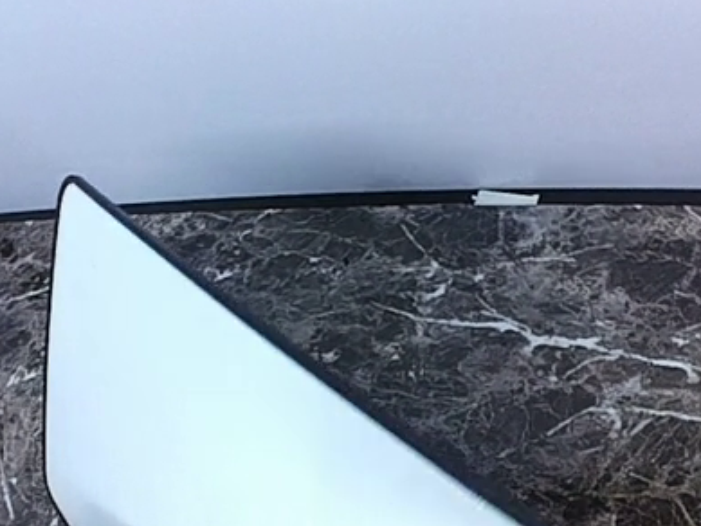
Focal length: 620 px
> The spot at pixel 660,339 nearer to the lens than the spot at pixel 404,220? Yes or no?
yes
> What's the z-distance of the spot at pixel 692,222 from the camera?
0.496 m
> How much more depth does the spot at pixel 327,163 have than the spot at pixel 218,427?
0.355 m
> For the log: distance between the spot at pixel 87,317 and the spot at pixel 692,222?
0.497 m
> Based on this photo, what's the distance between the spot at pixel 404,220 and the spot at pixel 660,339?
0.263 m
> Need the closer of the spot at pixel 87,317 and the spot at pixel 38,272 to the camera.
the spot at pixel 87,317
